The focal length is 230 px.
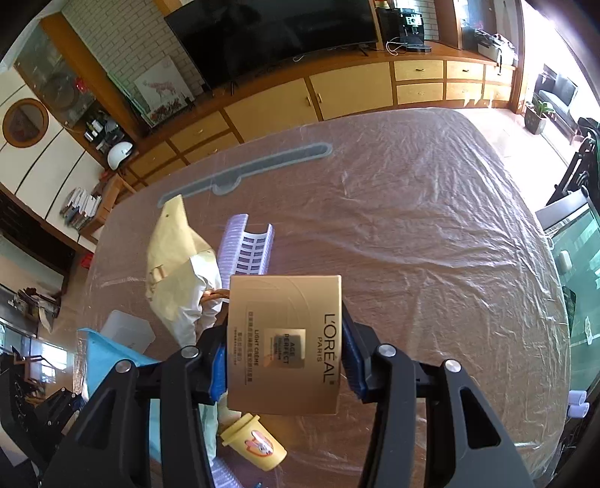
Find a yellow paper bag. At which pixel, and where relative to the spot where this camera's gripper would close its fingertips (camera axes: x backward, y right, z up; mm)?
[173, 258], offset (-2, -73, 33)

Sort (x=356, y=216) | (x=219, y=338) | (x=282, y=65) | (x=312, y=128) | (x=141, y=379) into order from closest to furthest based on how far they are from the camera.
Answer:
1. (x=141, y=379)
2. (x=219, y=338)
3. (x=356, y=216)
4. (x=312, y=128)
5. (x=282, y=65)

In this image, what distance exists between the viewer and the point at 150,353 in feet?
0.656

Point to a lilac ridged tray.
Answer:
(247,249)

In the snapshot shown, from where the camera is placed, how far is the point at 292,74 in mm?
1104

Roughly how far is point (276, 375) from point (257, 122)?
1573 mm

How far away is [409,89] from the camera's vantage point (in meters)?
1.138

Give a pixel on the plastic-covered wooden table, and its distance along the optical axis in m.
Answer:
(431, 225), 0.167 m

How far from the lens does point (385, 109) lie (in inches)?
51.06

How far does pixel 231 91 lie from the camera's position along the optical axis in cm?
125.3

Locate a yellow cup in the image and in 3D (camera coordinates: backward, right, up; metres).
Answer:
[255,442], at (-0.112, -0.022, -0.122)

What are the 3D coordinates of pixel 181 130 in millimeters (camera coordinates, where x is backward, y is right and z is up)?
(-1298, -740, 845)

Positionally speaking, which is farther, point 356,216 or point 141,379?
point 356,216

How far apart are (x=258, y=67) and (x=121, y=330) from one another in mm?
1632

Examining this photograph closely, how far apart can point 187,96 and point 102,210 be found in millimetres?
1068

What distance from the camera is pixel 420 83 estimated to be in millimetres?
1082

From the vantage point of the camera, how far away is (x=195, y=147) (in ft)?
4.717

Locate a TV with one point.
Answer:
[277,29]

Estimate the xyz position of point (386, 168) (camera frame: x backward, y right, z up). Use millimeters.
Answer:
(-207, 97, 85)

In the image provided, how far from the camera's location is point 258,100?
1.204 meters

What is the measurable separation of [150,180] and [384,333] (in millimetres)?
2017

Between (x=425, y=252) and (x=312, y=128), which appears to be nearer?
(x=425, y=252)
